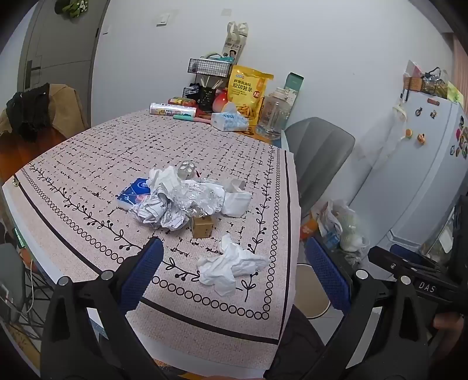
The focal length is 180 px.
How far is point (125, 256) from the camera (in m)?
0.191
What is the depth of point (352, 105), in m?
0.890
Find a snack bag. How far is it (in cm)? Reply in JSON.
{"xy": [249, 93], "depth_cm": 77.1}
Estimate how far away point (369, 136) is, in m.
0.924
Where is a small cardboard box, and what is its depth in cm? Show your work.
Location: (202, 226)
Edges: (191, 227), (213, 226)
Size in pixels = √((213 − 191)² + (227 − 226)²) = 22 px
Real size ≈ 3.0 cm
Distance = focal length × real size / size in pixels = 180 × 3.0 / 22 = 24.5 cm
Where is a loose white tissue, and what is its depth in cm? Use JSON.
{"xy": [231, 267], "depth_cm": 18.5}
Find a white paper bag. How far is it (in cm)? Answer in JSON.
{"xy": [237, 200], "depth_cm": 29.7}
